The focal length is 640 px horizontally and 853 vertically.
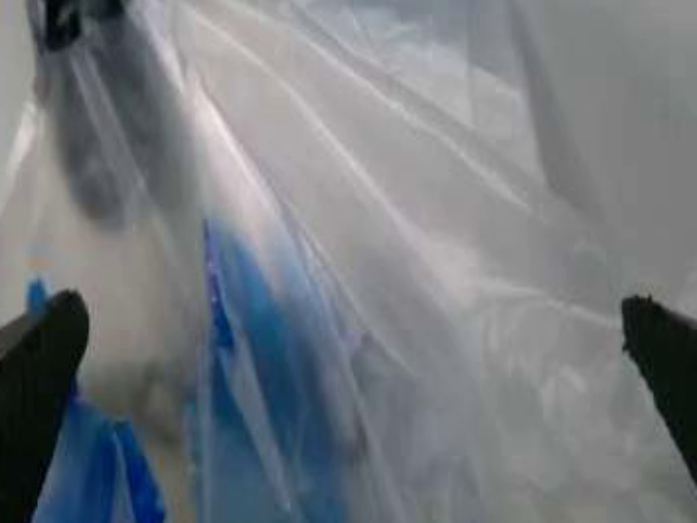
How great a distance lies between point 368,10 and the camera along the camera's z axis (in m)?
0.22

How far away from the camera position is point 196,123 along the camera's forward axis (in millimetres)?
234

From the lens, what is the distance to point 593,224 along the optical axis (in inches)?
8.83

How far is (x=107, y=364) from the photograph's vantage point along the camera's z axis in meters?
0.28

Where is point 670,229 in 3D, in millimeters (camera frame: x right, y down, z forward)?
(103, -7, 219)

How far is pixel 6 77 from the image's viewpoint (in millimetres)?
307

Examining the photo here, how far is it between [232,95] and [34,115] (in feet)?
0.43

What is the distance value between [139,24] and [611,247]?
180 mm

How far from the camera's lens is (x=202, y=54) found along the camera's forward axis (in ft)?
0.76

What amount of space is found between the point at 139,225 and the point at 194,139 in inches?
1.61

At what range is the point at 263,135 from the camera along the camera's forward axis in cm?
22.3

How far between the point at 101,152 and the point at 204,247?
2.40 inches

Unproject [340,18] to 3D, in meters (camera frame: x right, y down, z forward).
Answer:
(-0.003, -0.061, 0.220)

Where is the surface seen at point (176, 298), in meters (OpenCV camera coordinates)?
(-0.068, 0.011, 0.249)

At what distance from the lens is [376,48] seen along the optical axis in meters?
0.21

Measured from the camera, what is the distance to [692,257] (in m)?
0.22

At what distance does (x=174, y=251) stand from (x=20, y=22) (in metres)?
0.13
